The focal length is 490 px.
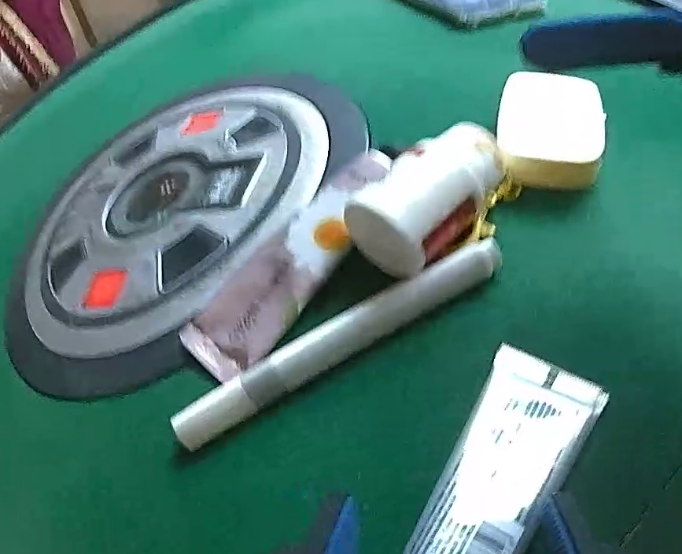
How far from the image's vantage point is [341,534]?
0.099 metres

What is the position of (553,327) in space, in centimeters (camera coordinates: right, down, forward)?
(7.0, 1.6, 14.9)

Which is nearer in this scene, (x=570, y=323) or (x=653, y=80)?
(x=570, y=323)

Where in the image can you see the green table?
(20, 478)

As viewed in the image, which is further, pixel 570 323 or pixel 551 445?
pixel 570 323

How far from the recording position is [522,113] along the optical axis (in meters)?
0.193

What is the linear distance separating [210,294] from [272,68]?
19.6 cm

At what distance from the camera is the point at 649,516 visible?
0.340 ft

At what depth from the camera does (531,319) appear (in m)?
0.153

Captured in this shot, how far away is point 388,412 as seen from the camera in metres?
0.145

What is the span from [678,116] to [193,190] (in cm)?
26.0

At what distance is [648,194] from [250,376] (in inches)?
6.94

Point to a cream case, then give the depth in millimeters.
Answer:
(551,129), 184 millimeters

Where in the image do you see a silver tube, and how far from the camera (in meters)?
[489, 506], 0.106 meters

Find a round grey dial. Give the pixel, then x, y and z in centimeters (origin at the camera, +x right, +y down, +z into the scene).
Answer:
(178, 218), at (-8.1, -3.1, 23.1)

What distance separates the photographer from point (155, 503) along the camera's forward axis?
0.480ft

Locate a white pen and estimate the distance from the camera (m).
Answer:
(336, 344), 0.156 m

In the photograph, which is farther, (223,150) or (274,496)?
(223,150)

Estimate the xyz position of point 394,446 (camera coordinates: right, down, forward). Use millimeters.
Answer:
(15, 51, 138)

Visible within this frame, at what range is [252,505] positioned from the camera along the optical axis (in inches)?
5.41

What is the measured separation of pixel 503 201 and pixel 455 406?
9.2 cm

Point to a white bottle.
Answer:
(421,199)

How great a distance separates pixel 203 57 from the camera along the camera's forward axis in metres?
0.370
